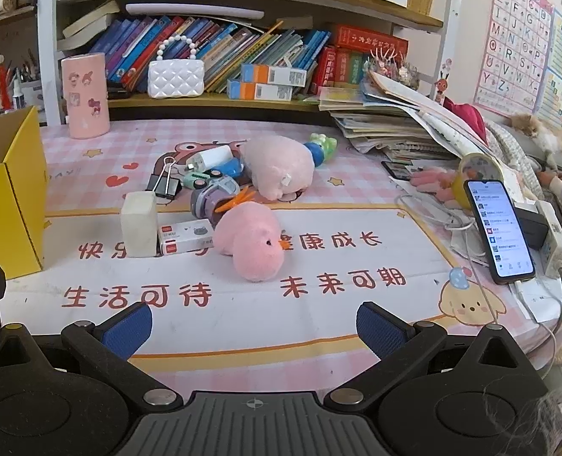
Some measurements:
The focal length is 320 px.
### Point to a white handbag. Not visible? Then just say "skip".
(175, 76)

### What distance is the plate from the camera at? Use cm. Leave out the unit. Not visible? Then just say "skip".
skip

